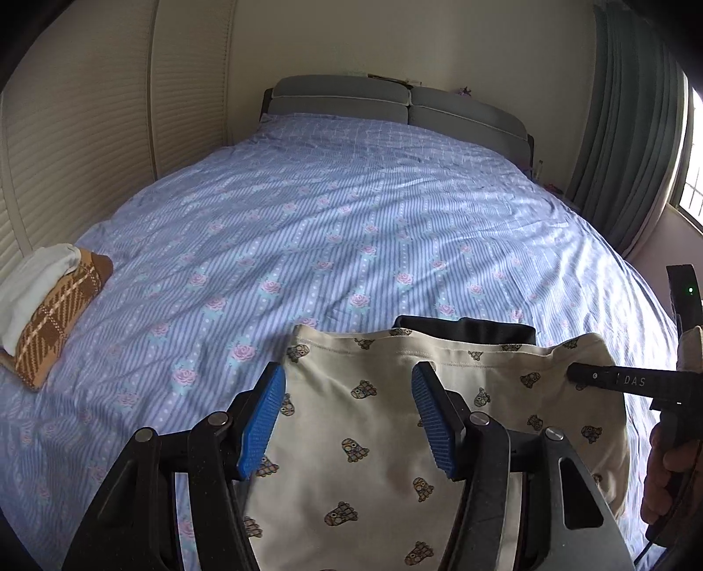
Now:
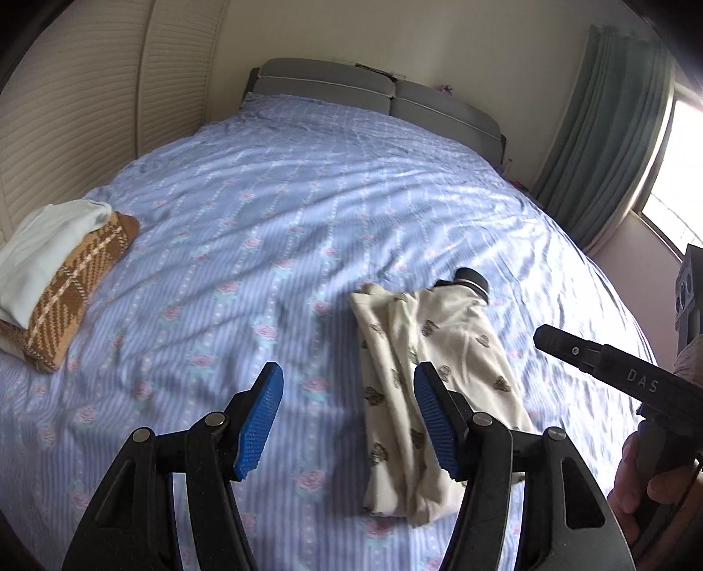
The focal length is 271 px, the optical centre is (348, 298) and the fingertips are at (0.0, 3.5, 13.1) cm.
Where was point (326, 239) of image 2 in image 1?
[273, 271]
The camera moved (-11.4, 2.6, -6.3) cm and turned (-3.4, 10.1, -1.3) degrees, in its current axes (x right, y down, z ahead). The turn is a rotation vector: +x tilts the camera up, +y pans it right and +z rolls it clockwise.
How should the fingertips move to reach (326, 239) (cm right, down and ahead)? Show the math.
Same point in image 1: (273, 271)
Lens distortion: small
With the camera's turn undone = (273, 271) rotated by (3.4, -10.1, 1.3) degrees = (218, 250)
Shift in x = 218 − 326 = -108 px
Pixels from centre = 218 − 348 = -130 px
Depth = (focal length × move right − pixels from centre × move ahead) ÷ shift = (271 × (-11.4) − (-130) × (-6.3)) ÷ (-108) = (-3089.4 − 819) ÷ (-108) = -3908.4 ÷ (-108) = 36.2 cm
Right of the camera ≈ -2.9 cm
Down from the camera ≈ -8.1 cm
Offset = (right, down, depth) − fingertips = (-2.9, -8.1, 36.2) − (0.0, 3.5, 13.1) = (-2.9, -11.6, 23.1) cm
Between the fingers? no
